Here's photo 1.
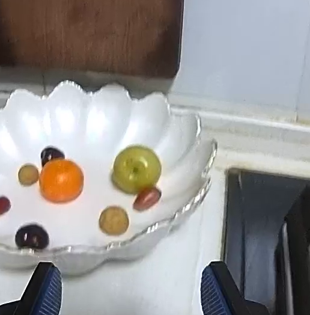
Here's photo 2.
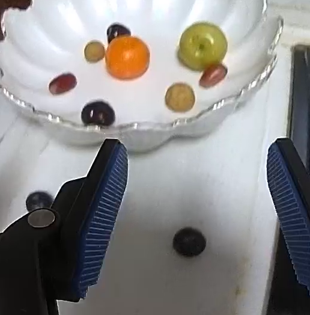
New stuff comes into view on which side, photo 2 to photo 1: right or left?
Right
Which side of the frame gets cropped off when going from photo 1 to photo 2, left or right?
Right
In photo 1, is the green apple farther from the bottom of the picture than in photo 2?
No
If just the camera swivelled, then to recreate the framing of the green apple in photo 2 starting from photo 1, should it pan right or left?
Left
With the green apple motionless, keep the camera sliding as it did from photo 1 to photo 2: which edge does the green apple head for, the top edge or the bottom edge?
The top edge
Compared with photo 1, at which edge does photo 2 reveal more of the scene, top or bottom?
Bottom
